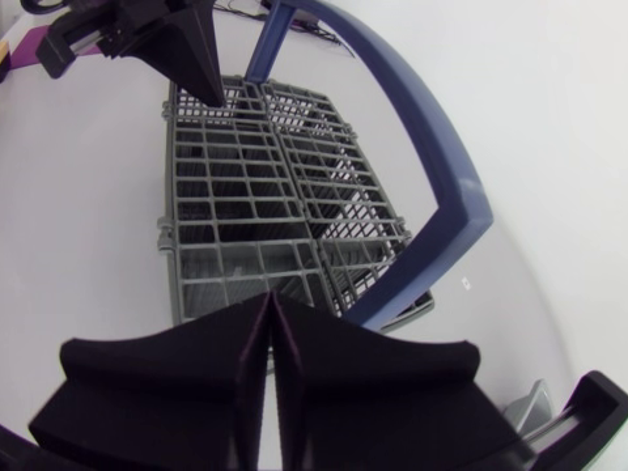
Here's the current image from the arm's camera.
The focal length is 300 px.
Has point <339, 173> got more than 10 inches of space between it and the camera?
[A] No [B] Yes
A

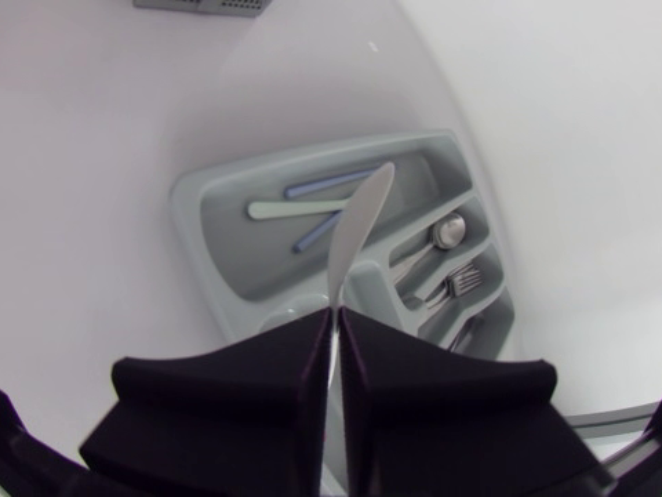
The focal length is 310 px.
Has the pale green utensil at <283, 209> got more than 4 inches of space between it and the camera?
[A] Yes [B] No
A

